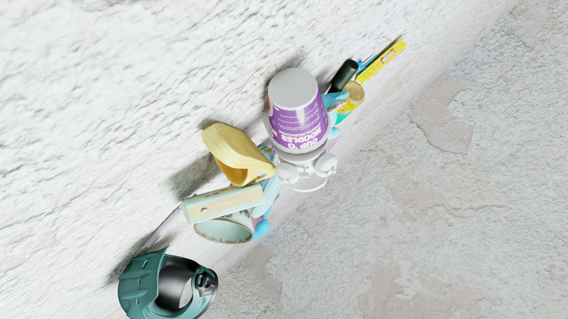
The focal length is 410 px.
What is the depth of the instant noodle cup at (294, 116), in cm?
72.3
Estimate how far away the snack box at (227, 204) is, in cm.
81.8
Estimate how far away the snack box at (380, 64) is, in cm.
108.5
